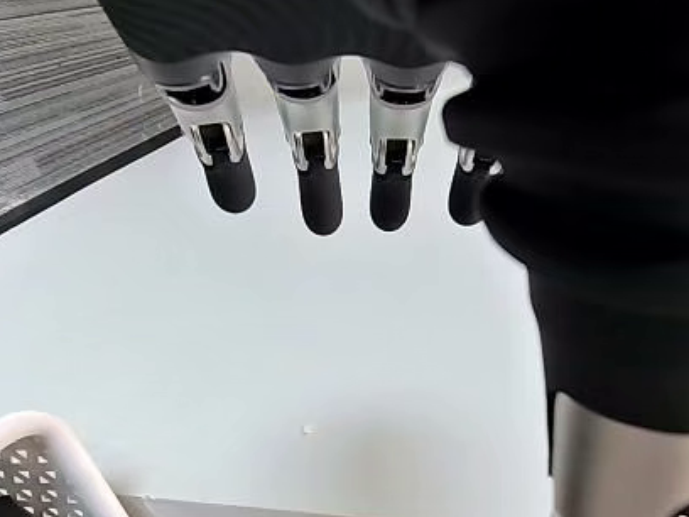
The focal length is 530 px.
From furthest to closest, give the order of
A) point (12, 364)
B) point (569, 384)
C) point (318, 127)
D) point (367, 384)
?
1. point (12, 364)
2. point (367, 384)
3. point (318, 127)
4. point (569, 384)

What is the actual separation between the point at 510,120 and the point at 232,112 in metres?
0.107

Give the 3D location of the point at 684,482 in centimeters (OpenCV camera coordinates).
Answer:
(4.6, 3.0, 6.6)

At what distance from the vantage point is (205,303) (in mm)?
545

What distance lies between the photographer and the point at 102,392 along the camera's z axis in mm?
448

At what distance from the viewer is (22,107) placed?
0.907 meters

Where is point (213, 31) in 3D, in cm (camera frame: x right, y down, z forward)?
(-2.0, -3.5, 8.8)

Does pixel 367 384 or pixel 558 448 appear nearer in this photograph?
pixel 558 448

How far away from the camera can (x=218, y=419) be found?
393 millimetres

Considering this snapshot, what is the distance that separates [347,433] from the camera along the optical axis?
0.356 m

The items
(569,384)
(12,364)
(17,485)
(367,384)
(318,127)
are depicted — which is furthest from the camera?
(12,364)

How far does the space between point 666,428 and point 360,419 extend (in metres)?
0.317

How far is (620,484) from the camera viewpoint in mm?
70

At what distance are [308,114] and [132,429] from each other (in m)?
0.335

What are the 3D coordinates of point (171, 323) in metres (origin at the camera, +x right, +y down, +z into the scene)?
(-0.166, 0.064, 0.520)

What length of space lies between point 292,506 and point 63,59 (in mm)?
935

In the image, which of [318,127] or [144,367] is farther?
[144,367]

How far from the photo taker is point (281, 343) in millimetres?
459

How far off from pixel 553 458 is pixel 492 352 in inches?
12.93

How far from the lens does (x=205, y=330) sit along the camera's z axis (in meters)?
0.500

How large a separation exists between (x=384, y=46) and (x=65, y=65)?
105.7 centimetres

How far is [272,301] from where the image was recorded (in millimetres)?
521
